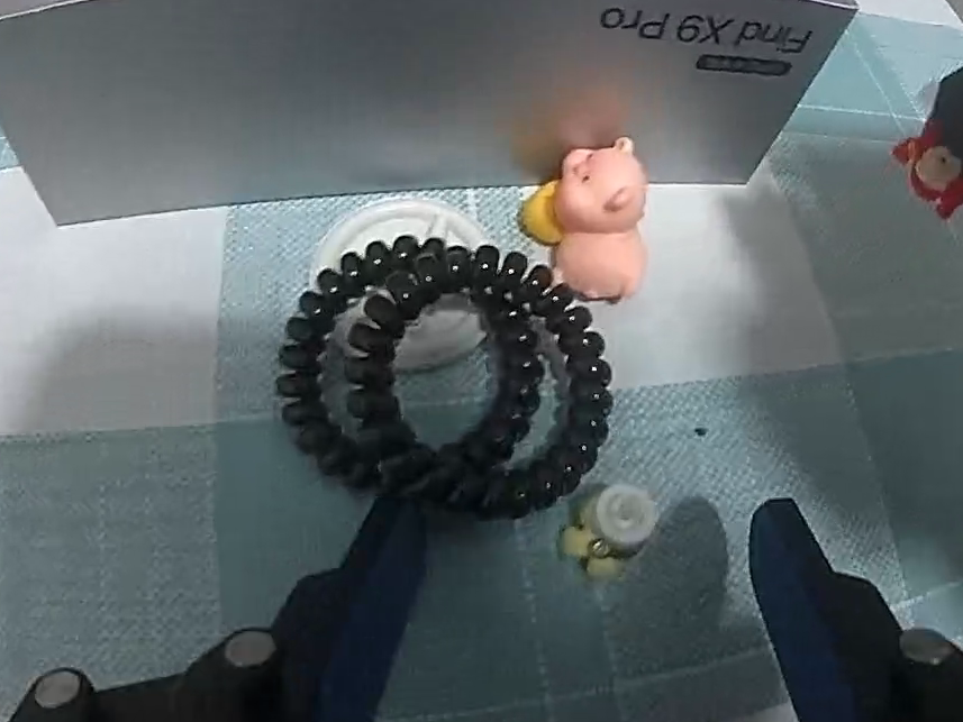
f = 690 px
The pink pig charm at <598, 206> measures 1.8 centimeters across.
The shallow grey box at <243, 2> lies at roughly 9.8 centimeters from the camera.
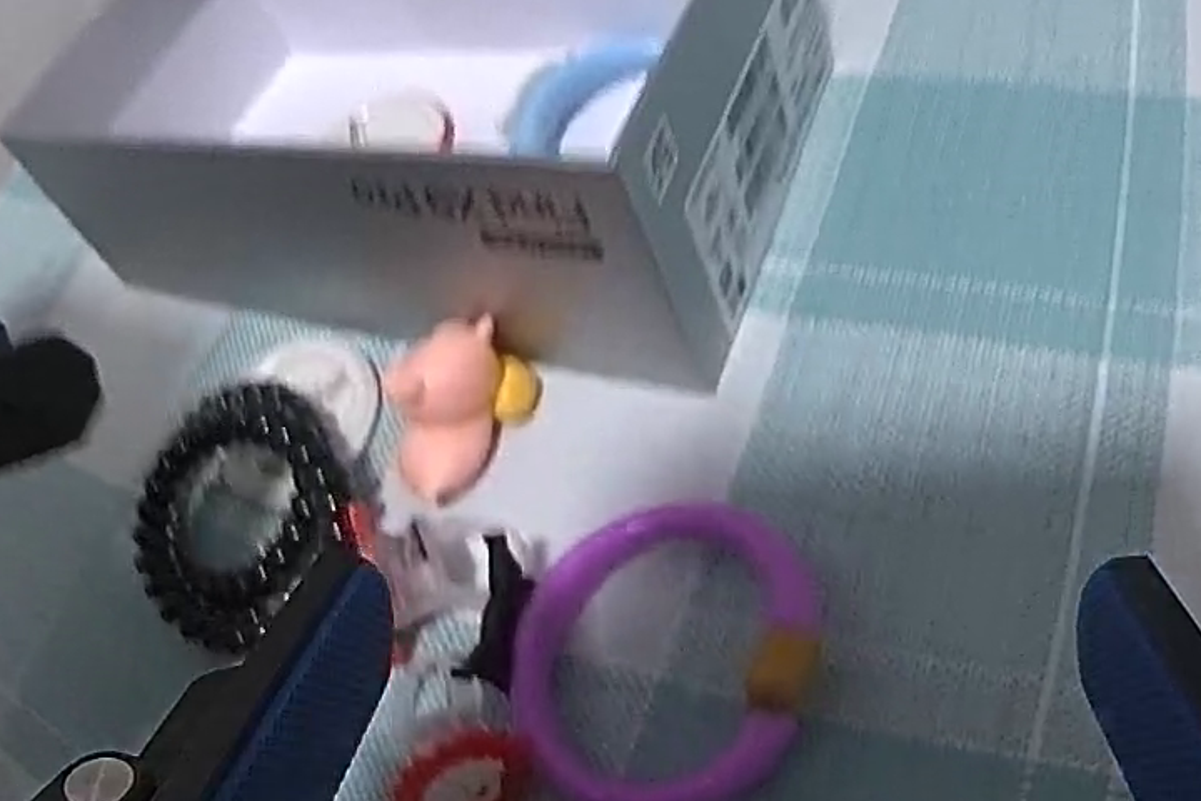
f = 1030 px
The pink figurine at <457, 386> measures 3.0 centimeters across.
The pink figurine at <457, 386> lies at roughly 18.6 centimeters from the camera.
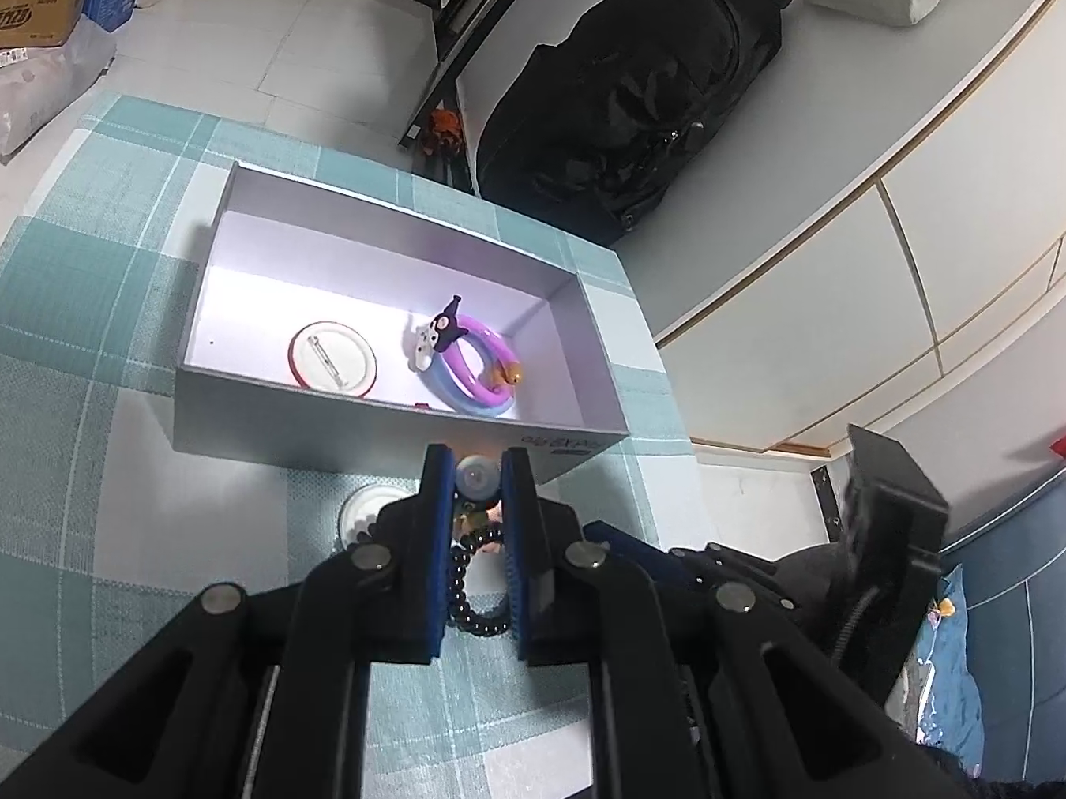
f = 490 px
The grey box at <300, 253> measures 11.3 centimeters across.
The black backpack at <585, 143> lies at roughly 51.1 centimeters from the camera.
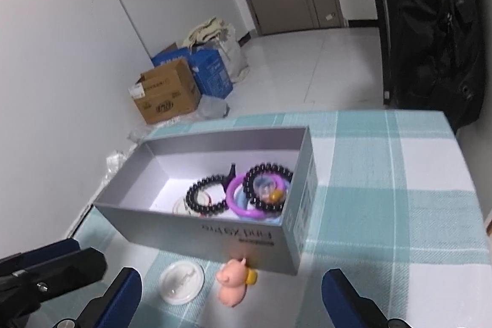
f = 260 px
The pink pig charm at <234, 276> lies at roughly 17.9 centimeters from the camera.
